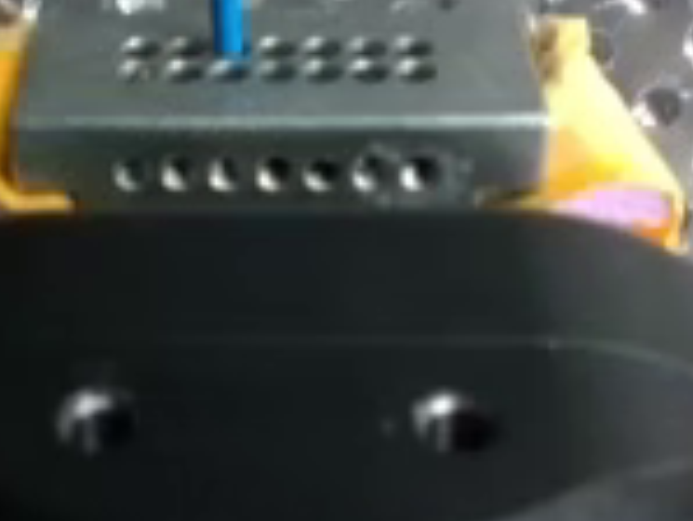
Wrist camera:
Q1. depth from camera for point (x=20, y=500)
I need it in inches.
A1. Around 2.5 in.

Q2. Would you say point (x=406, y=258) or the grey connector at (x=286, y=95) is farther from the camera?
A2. The grey connector at (x=286, y=95).

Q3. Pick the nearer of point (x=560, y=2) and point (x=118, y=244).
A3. Point (x=118, y=244).

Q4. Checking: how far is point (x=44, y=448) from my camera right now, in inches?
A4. Around 2.6 in.

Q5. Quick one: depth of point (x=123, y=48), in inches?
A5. Around 4.6 in.

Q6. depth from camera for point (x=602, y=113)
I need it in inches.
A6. Around 4.7 in.

